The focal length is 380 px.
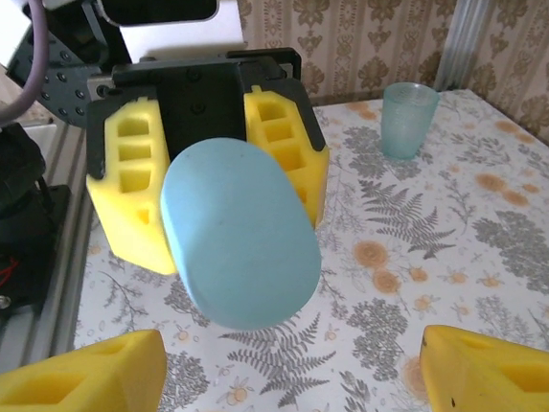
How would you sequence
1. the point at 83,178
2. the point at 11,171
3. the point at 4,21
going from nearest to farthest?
the point at 4,21
the point at 11,171
the point at 83,178

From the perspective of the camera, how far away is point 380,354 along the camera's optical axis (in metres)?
0.35

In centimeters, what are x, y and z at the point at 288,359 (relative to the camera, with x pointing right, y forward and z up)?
(1.3, 34.5, -14.2)

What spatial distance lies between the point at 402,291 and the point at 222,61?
325 millimetres

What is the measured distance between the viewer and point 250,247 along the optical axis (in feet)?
0.33

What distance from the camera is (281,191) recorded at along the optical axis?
11.1 centimetres

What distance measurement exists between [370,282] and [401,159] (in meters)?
0.24

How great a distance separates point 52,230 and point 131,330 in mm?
175

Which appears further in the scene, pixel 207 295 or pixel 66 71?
pixel 66 71

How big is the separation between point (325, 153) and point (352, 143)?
0.49 m

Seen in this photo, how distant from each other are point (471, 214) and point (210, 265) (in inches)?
18.62

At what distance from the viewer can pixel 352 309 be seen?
382mm

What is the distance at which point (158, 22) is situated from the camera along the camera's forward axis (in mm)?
140

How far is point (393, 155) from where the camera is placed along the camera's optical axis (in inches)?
22.31

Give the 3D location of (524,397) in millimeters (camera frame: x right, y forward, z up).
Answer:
(40, 58, -31)

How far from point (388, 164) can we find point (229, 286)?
510 mm

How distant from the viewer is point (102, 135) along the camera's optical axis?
133 mm

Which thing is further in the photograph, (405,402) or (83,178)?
(83,178)

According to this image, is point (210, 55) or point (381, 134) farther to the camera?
point (381, 134)

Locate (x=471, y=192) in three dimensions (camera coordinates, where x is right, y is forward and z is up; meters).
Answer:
(0.278, 0.514, 0.020)

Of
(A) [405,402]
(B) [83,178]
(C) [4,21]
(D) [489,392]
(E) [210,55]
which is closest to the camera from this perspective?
(D) [489,392]

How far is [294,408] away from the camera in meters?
0.31

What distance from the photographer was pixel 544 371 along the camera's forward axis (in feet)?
0.22
